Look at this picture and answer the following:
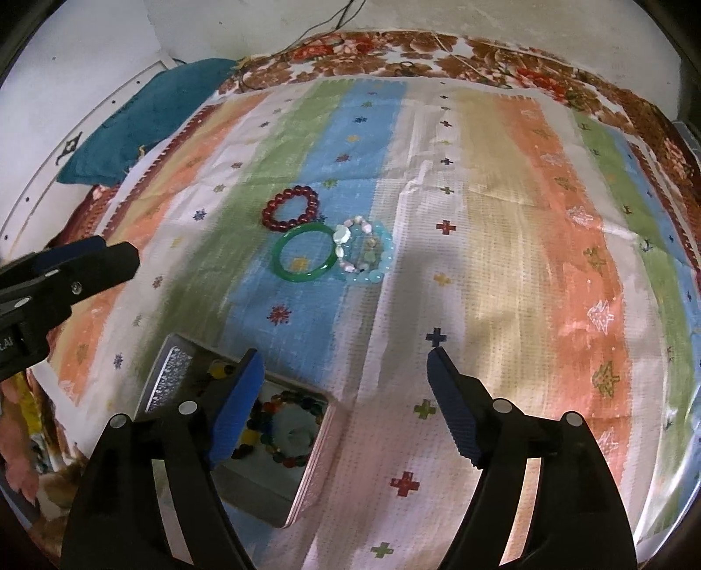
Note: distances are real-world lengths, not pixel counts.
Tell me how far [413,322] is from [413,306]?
14 millimetres

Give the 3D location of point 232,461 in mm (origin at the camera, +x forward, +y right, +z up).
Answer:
(178, -100, -149)

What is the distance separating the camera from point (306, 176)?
33.6 cm

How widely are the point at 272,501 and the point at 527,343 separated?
24.8cm

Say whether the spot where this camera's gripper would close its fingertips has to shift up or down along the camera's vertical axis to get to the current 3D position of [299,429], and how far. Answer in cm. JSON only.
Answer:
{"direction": "down", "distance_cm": 7.6}

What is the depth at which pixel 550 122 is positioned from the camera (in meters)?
0.347

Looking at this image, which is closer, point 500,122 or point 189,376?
point 189,376

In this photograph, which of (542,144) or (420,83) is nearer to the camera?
(542,144)

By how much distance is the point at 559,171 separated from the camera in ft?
0.934

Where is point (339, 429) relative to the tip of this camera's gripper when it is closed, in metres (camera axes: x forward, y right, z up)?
(0.039, -0.008, -0.062)

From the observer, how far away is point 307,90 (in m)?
0.497

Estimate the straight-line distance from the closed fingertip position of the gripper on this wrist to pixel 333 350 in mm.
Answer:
94

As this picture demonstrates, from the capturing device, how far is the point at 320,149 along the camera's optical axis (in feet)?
1.195

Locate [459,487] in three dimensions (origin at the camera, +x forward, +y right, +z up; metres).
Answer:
(0.142, 0.079, -0.145)

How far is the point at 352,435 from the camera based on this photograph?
7.08 inches

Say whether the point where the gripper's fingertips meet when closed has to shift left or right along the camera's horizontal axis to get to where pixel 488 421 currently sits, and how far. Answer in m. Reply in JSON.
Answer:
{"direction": "right", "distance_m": 0.042}

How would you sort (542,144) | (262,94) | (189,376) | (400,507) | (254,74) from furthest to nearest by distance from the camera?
(254,74), (262,94), (542,144), (189,376), (400,507)

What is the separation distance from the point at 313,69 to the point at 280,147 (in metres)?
0.428

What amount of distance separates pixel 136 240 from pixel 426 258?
0.441 metres

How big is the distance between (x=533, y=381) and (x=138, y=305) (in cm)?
44.0

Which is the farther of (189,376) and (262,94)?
(262,94)

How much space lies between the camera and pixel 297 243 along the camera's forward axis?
0.284 metres

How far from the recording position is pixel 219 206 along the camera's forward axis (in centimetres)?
34.0

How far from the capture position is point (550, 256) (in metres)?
0.222

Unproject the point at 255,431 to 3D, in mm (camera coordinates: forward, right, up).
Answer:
(192, -79, -120)

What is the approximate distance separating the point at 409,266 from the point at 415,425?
0.454 feet

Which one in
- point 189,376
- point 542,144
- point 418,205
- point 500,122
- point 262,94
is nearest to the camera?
point 189,376
